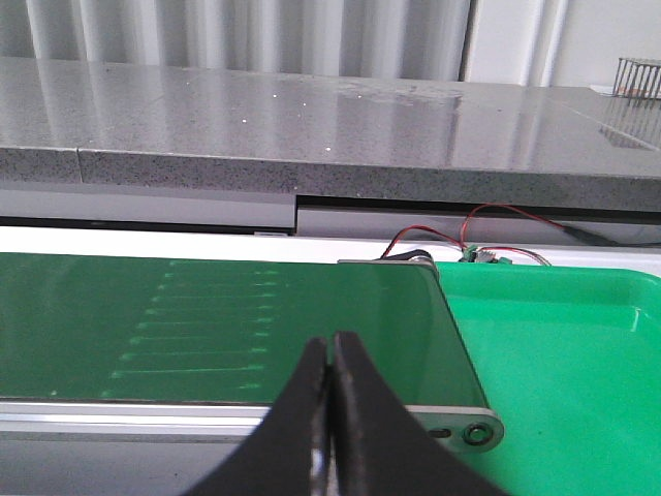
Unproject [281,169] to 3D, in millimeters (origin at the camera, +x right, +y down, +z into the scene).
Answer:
(-49, -70, 543)

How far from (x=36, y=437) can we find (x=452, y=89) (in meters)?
0.917

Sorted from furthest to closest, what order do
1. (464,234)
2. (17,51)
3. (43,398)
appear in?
1. (17,51)
2. (464,234)
3. (43,398)

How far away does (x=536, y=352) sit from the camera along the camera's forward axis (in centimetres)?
41.4

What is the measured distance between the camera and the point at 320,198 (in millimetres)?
602

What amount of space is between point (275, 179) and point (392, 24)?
0.605m

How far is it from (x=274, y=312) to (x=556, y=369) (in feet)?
0.743

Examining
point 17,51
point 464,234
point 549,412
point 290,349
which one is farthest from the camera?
point 17,51

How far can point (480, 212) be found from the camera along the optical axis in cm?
58.6

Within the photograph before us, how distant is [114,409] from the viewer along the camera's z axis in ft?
0.855

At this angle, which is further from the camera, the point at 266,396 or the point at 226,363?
the point at 226,363

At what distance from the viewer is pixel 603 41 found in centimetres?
106.4

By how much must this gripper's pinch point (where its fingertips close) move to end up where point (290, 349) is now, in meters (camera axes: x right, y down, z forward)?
(-0.025, 0.036, 0.187)

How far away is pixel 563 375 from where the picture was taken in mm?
391

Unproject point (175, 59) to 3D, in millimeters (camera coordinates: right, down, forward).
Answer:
(-315, -365, 1060)

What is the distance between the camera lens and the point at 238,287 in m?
0.363

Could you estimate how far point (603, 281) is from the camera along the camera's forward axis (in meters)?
0.474

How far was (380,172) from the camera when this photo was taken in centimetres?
54.4

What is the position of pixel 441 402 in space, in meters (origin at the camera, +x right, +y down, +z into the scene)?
(0.060, 0.088, 0.269)

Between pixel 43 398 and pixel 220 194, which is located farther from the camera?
pixel 220 194

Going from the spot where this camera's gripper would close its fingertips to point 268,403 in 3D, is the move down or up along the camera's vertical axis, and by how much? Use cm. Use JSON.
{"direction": "down", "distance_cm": 5.5}

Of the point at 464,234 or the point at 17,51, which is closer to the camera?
the point at 464,234

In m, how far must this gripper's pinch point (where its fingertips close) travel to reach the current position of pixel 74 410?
0.203

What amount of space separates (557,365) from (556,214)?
9.48 inches

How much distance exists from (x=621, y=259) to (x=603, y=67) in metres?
0.694

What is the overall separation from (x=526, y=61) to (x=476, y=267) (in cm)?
76.0

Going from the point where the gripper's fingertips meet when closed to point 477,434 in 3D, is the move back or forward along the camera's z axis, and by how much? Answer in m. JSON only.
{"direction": "forward", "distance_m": 0.149}
